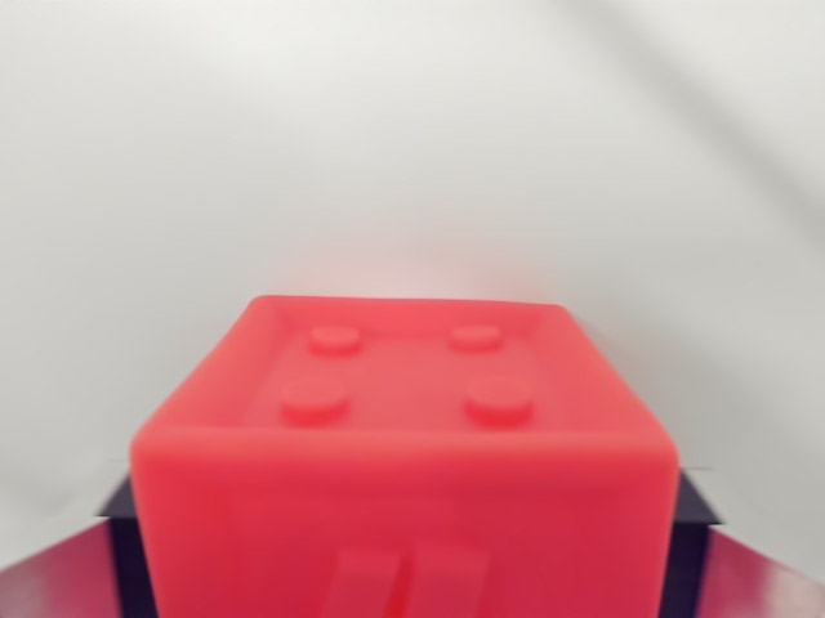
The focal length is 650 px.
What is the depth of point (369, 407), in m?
0.083
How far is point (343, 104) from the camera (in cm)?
10.0
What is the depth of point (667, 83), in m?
0.099
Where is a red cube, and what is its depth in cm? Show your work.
Pixel: (362, 457)
Edge pixels: (132, 457), (676, 457)
Size in pixels = 676 - 132 = 544 px
Actual size ~ 6.1 cm
Distance = focal length * actual size / size in pixels = 650 * 6.1 / 544 = 7.3 cm
